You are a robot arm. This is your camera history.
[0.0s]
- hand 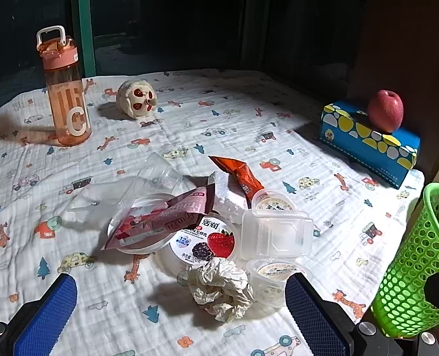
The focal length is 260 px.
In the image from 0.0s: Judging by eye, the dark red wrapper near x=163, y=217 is 9.3 in from the camera.
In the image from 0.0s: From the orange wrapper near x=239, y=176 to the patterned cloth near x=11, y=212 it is 13.2 in.
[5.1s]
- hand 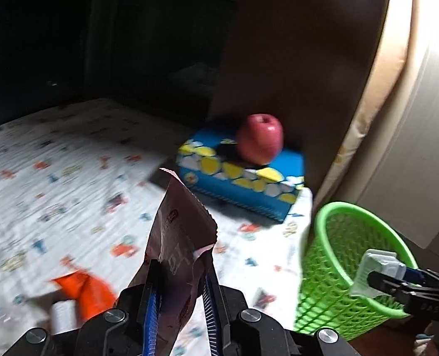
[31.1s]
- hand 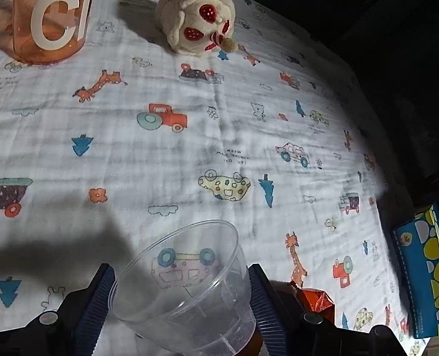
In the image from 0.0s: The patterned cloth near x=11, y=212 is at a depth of 11.3 in.
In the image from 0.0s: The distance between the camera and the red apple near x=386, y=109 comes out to 16.3 in.
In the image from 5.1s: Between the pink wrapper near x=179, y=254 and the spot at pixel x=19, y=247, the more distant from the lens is the spot at pixel x=19, y=247.
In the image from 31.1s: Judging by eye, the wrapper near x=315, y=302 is 6.1 in from the camera.
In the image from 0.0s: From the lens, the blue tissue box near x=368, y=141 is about 17.8 in away.
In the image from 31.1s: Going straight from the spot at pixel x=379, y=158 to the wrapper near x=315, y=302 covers 16.5 in.
